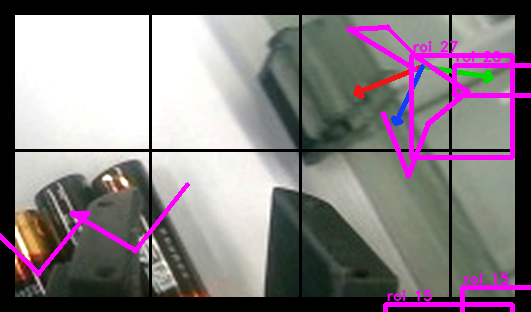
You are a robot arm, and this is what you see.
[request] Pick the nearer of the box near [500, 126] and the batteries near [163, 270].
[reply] the batteries
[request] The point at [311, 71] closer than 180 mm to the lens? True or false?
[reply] true
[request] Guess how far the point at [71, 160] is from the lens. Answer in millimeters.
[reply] 138 mm
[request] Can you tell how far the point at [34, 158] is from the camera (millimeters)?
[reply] 137 mm
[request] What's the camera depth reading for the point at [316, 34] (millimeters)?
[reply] 115 mm
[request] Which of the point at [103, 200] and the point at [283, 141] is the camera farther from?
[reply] the point at [283, 141]
